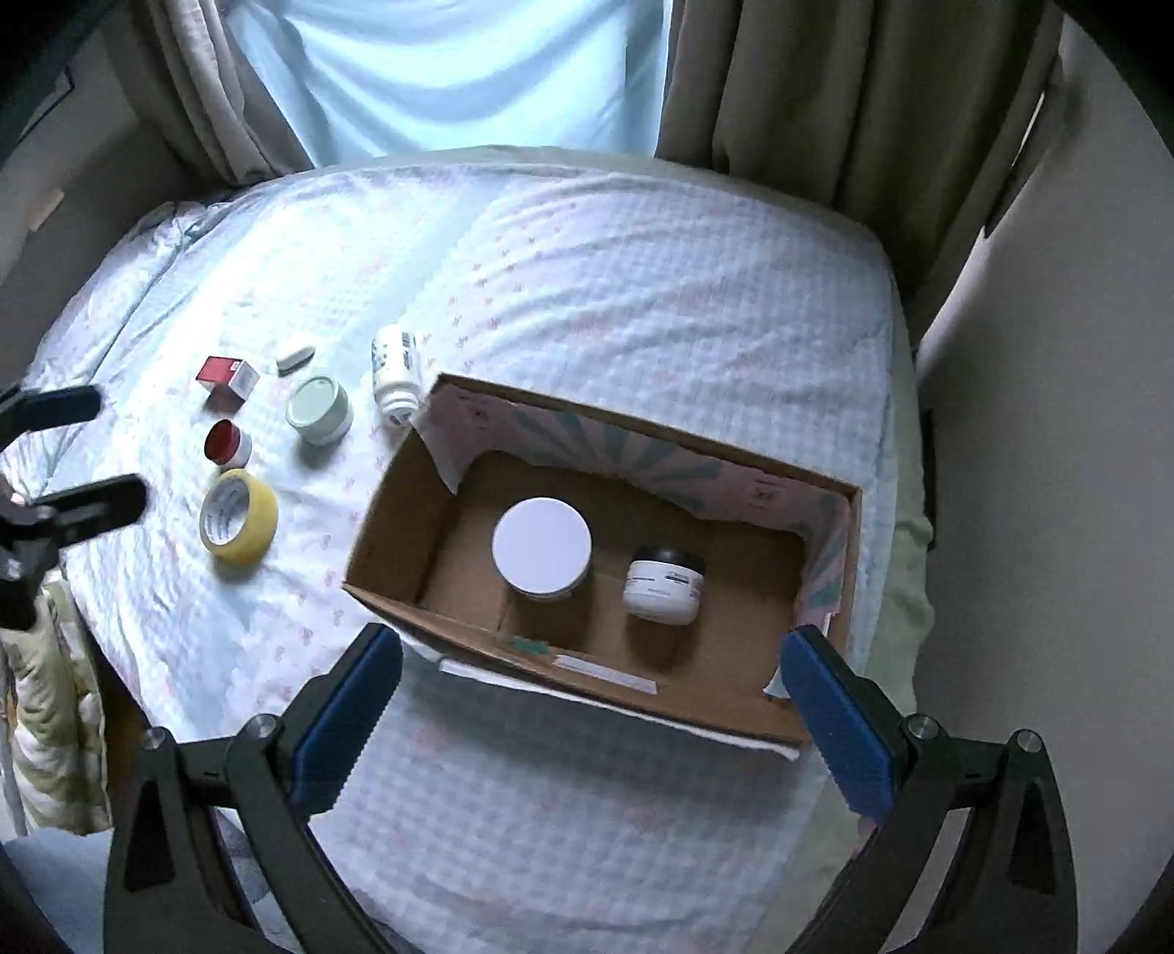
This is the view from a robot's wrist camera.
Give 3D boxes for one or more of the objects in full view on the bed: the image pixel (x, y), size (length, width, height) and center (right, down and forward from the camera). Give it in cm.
small white object: [319, 409]; [6.8, 6.3, 3.0]; [-27.6, -7.2, 40.5] cm

